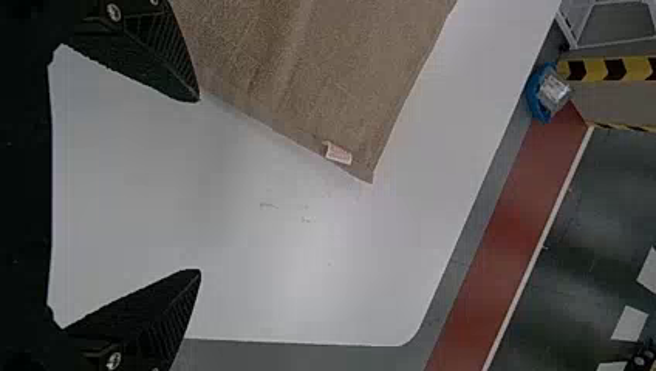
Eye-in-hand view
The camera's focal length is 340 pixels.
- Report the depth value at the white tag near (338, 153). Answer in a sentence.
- Along the camera's viewing axis, the white tag near (338, 153) is 0.33 m out.
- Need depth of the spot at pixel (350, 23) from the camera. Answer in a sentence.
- Relative to the camera, the spot at pixel (350, 23) sits at a depth of 0.31 m.
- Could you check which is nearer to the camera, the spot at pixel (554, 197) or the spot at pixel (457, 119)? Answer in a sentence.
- Of the spot at pixel (554, 197) and the spot at pixel (457, 119), the shallower in depth is the spot at pixel (457, 119).
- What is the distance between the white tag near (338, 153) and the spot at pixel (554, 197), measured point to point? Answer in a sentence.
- From the white tag near (338, 153) to the spot at pixel (554, 197) it is 2.86 m.
